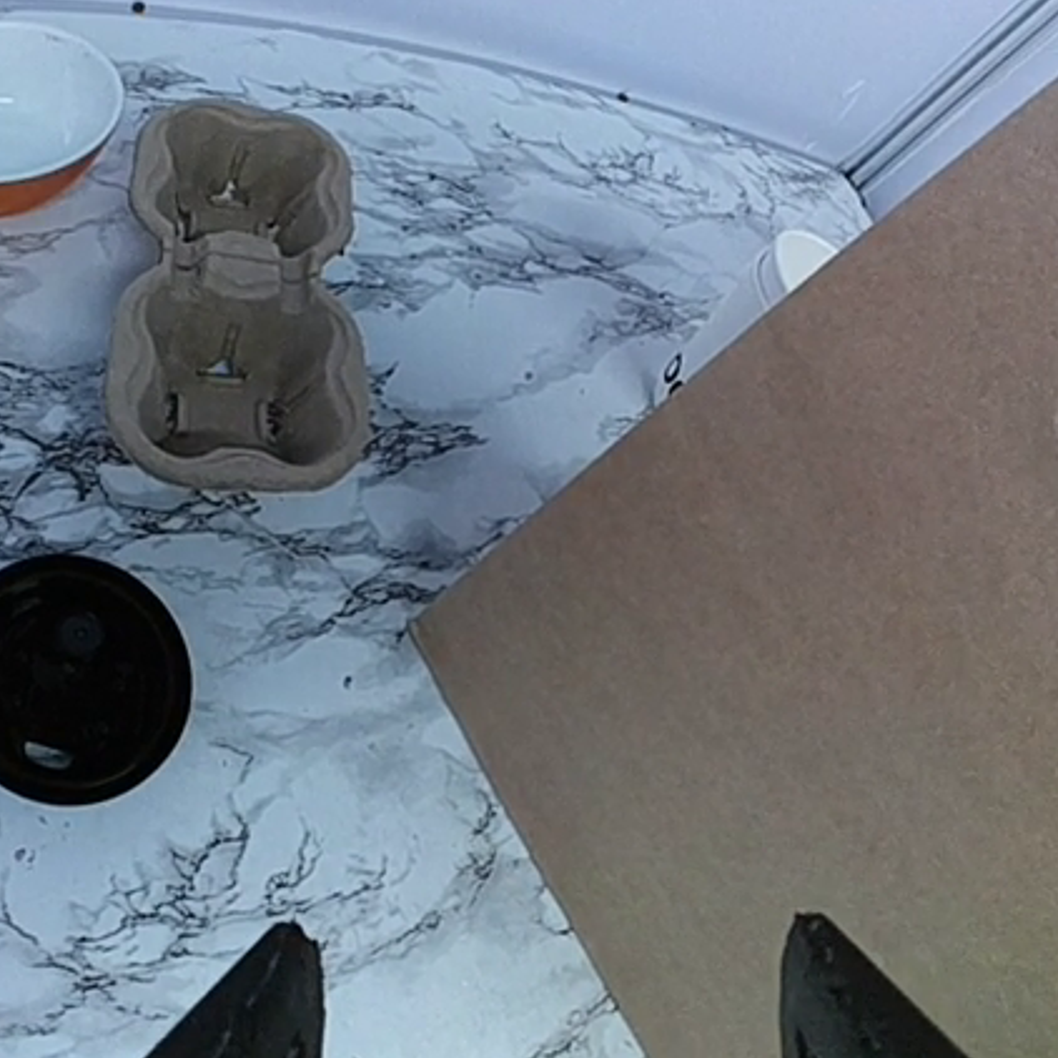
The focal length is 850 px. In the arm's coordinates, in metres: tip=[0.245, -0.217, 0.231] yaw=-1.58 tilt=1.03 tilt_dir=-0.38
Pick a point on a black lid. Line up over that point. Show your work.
Black lid: at (66, 670)
Where the gripper would land: (233, 934)
Error right in the picture ~ -0.073 m
Error up in the picture ~ 0.084 m
Picture right, in the arm's axes = (cos(yaw), sin(yaw)) = (cos(-1.58), sin(-1.58)) = (-0.009, -1.000)
Picture up, in the arm's axes = (-sin(yaw), cos(yaw)) = (1.000, -0.009)
Move = error right * picture right + error up * picture up = -0.073 * (-0.009, -1.000) + 0.084 * (1.000, -0.009) = (0.085, 0.072) m
Goal = tip + move = (0.245, -0.217) + (0.085, 0.072) = (0.330, -0.145) m
Distance to move = sqrt(0.085**2 + 0.072**2) = 0.111 m
Lined up already (within 0.02 m)? 0.111 >= 0.02, so no
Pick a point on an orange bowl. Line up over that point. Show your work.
Orange bowl: at (1, 111)
Where the gripper would land: (233, 934)
Error right in the picture ~ -0.186 m
Error up in the picture ~ 0.332 m
Picture right, in the arm's axes = (cos(yaw), sin(yaw)) = (cos(-1.58), sin(-1.58)) = (-0.009, -1.000)
Picture up, in the arm's axes = (-sin(yaw), cos(yaw)) = (1.000, -0.009)
Move = error right * picture right + error up * picture up = -0.186 * (-0.009, -1.000) + 0.332 * (1.000, -0.009) = (0.334, 0.183) m
Goal = tip + move = (0.245, -0.217) + (0.334, 0.183) = (0.579, -0.034) m
Distance to move = sqrt(0.334**2 + 0.183**2) = 0.381 m
Lined up already (within 0.02 m)? 0.381 >= 0.02, so no
